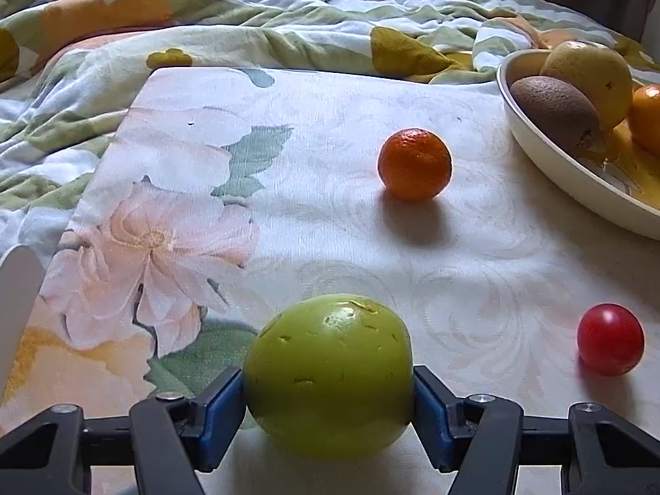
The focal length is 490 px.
Operator: Would the red tomato at (610,338) have to shift right in the image to move horizontally toward the green apple?
Options: yes | no
Robot: no
Operator: If this photo were mirrored horizontally, would the red tomato at (610,338) appear to the right or left of the mandarin at (414,166)?
Options: left | right
Robot: left
Operator: Suppose a lens blur is added that grows stronger with distance from the camera. Which of the green apple or the mandarin at (414,166) would be more blurred?
Options: the mandarin | the green apple
Robot: the mandarin
